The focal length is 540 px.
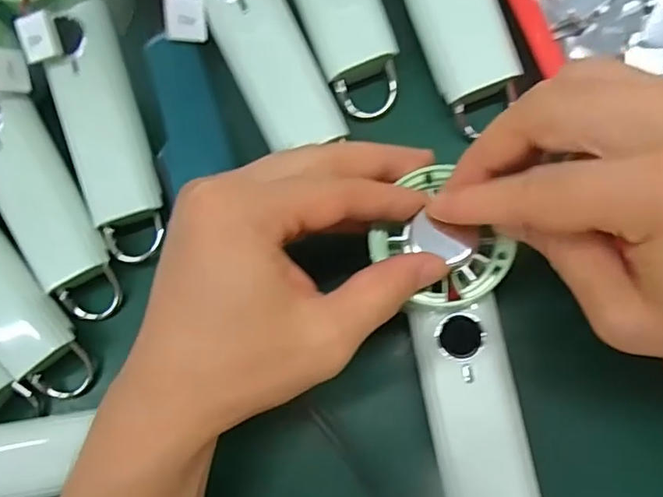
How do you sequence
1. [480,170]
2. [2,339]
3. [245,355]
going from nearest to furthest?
1. [245,355]
2. [480,170]
3. [2,339]

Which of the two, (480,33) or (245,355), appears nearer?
(245,355)

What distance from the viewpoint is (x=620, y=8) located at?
0.941ft

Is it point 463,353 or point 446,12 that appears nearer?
point 463,353

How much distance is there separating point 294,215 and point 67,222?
16.7 cm

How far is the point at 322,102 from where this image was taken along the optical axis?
0.979 feet

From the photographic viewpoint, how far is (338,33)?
0.996ft

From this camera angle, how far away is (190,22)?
303 mm

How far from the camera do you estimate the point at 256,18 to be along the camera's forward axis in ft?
0.981

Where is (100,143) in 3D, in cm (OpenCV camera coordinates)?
(-12.3, -5.4, 30.1)

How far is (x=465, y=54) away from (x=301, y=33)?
87mm

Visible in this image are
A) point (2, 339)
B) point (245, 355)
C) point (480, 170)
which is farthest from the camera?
point (2, 339)

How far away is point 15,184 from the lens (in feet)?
0.979

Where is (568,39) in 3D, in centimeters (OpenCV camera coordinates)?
(12.3, -10.6, 29.3)

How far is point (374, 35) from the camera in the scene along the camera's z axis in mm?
303

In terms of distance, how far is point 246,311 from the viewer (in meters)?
0.180

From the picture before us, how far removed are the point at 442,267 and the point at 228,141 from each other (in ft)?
0.490

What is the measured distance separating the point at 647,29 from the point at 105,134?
0.287 metres

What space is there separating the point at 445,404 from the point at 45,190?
239 millimetres

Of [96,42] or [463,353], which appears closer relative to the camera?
[463,353]

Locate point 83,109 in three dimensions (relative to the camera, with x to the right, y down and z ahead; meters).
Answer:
(-0.131, -0.071, 0.301)

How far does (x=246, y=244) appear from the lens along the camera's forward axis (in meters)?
0.183

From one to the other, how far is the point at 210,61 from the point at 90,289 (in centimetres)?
14.5
